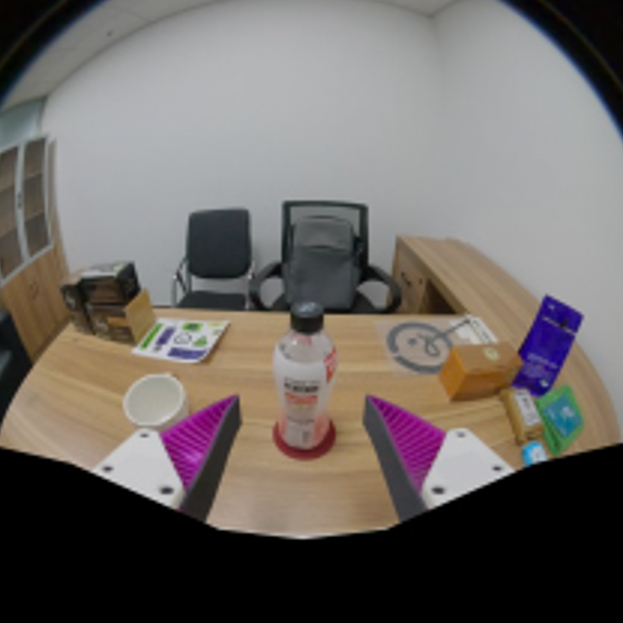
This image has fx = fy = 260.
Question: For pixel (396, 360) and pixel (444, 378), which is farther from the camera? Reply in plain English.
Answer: Comparing pixel (444, 378) and pixel (396, 360), the more distant object is pixel (396, 360).

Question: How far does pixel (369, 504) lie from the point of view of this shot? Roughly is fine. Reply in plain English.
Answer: In camera coordinates, pixel (369, 504) has a depth of 25 cm.

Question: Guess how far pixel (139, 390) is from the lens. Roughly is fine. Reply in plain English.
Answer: From the lens, pixel (139, 390) is about 29 cm away.

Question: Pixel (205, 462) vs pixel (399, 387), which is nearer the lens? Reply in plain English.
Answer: Between pixel (205, 462) and pixel (399, 387), the one more in the foreground is pixel (205, 462).

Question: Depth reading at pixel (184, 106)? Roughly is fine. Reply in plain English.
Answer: Pixel (184, 106) sits 111 cm from the camera.

